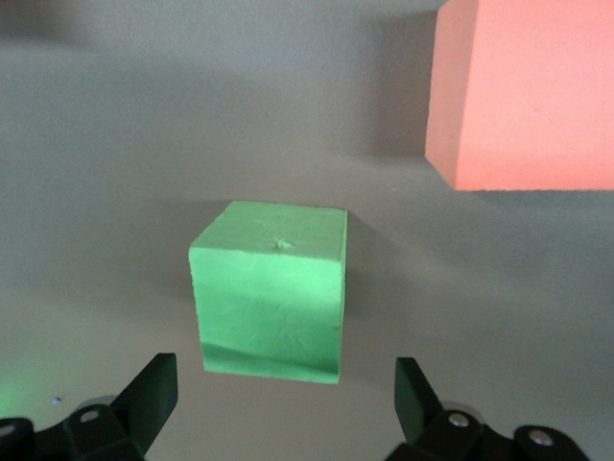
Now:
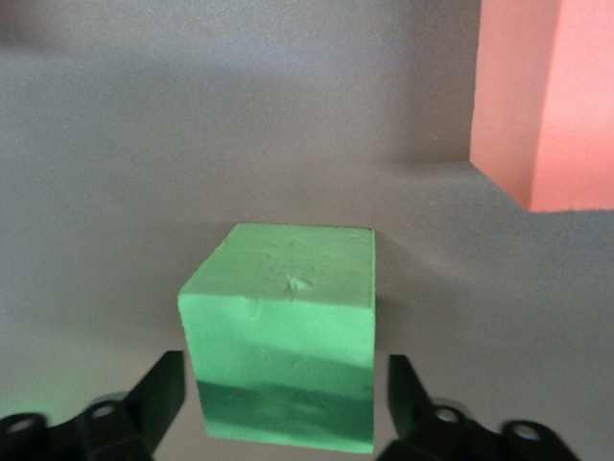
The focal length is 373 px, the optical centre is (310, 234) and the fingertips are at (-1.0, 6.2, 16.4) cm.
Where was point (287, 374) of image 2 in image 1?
[273, 315]
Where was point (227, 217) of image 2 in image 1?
[224, 195]
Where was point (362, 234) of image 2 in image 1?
[336, 213]
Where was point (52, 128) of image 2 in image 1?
[75, 111]
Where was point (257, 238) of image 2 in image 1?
[250, 212]
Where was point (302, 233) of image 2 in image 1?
[288, 210]
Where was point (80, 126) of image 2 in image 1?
[100, 111]
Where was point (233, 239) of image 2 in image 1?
[230, 212]
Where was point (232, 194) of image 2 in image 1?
[230, 175]
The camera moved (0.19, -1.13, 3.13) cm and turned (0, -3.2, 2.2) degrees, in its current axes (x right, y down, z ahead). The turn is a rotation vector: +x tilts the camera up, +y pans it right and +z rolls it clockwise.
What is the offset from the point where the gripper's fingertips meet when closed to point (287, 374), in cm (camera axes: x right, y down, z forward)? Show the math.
Same point in image 1: (273, 315)
Lens distortion: small
Corrected for the turn = (273, 315) rotated by (0, 3.2, -2.2) degrees = (297, 316)
Disparity in y = 316 − 374 = -58 px
Pixels from centre = 316 − 234 = 82 px
Depth = (focal length × move down − pixels from centre × move ahead) ÷ disparity = (373 × (-1.13) − 82 × 3.13) ÷ (-58) = (-421.49 − 256.66) ÷ (-58) = -678.15 ÷ (-58) = 11.7 cm
Right of the camera = (x − centre x) × depth ÷ focal length = (287 − 310) × 11.7 ÷ 373 = -0.7 cm
Down from the camera = (y − centre y) × depth ÷ focal length = (374 − 234) × 11.7 ÷ 373 = 4.4 cm
From the fingertips = (right, down, depth) − fingertips = (-0.7, 4.4, 11.7) − (-1.0, 6.2, 16.4) = (0.3, -1.8, -4.7) cm
Between the fingers? no
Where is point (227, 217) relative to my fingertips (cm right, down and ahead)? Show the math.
Same point in image 1: (224, 195)
Lens distortion: small
Corrected for the turn = (224, 195) rotated by (0, 3.2, -2.2) degrees = (244, 198)
Disparity in y = 198 − 217 = -19 px
Pixels from centre = 198 − 234 = -36 px
Depth = (focal length × move down − pixels from centre × move ahead) ÷ disparity = (373 × (-1.13) − (-36) × 3.13) ÷ (-19) = (-421.49 − (-112.68)) ÷ (-19) = -308.81 ÷ (-19) = 16.3 cm
Right of the camera = (x − centre x) × depth ÷ focal length = (227 − 310) × 16.3 ÷ 373 = -3.6 cm
Down from the camera = (y − centre y) × depth ÷ focal length = (217 − 234) × 16.3 ÷ 373 = -0.7 cm
From the fingertips = (right, down, depth) − fingertips = (-3.6, -0.7, 16.3) − (-1.0, 6.2, 16.4) = (-2.6, -6.9, -0.1) cm
Between the fingers? no
